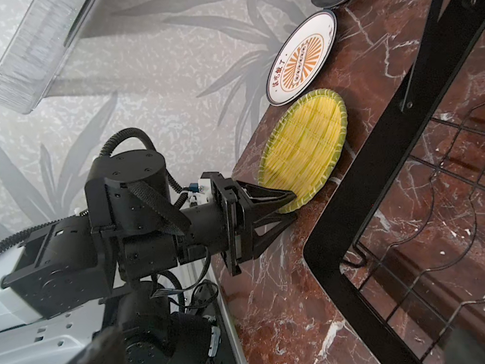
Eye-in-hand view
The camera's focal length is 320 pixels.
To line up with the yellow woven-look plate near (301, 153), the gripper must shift right.
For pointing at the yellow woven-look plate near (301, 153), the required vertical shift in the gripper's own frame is down.
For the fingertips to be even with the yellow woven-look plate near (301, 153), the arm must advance 0.361 m.
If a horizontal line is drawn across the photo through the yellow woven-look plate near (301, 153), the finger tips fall below it.
